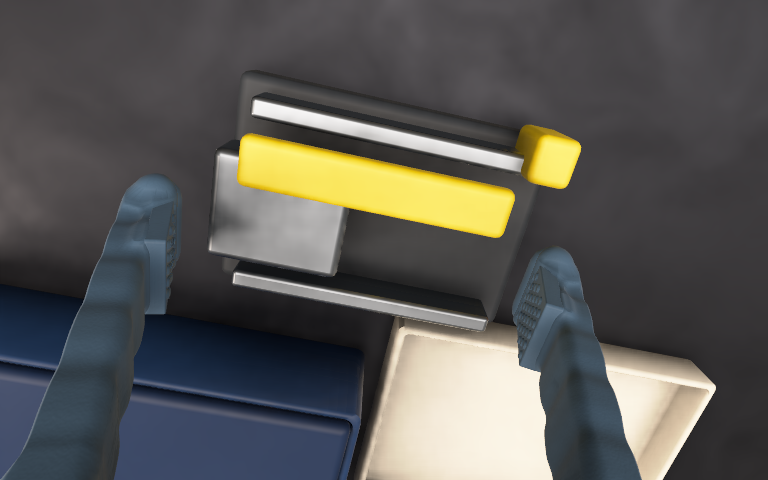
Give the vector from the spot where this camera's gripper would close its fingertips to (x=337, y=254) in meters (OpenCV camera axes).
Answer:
(-0.008, 0.002, 0.003)

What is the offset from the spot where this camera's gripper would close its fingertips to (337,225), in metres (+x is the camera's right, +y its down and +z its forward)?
(-0.008, -0.009, -0.003)

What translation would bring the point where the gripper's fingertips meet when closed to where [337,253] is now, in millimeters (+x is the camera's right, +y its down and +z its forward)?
(-8, 2, 2)

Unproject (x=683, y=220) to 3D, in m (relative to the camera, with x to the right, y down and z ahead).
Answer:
(0.140, -0.009, 0.222)

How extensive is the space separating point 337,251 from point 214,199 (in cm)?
4.8

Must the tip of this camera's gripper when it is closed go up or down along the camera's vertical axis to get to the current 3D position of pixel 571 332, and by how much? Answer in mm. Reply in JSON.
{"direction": "down", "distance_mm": 23}

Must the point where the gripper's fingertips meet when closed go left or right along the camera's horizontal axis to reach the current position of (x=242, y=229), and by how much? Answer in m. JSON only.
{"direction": "left", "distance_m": 0.043}

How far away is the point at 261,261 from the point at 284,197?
0.090ft

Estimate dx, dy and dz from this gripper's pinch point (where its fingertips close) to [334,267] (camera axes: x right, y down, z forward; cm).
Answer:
(-1.0, 0.7, 0.4)

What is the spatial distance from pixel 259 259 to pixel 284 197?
0.027 metres

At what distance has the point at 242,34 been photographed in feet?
0.630

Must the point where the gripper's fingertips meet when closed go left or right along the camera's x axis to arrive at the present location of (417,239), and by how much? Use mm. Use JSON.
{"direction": "right", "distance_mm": 24}

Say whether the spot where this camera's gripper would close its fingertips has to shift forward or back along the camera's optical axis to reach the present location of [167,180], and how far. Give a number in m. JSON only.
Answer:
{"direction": "back", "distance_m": 0.024}

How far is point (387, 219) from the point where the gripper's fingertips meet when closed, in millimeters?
33

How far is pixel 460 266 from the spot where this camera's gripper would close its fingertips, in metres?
0.058

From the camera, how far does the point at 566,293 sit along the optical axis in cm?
15.4

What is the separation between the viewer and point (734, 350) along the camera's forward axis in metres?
0.249

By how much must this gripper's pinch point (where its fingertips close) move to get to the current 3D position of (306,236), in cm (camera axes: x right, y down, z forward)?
(-1.9, -0.5, -0.1)

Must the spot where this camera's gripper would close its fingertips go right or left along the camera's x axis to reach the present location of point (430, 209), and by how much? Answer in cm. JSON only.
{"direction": "right", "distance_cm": 2.5}

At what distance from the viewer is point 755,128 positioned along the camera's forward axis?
0.206 metres
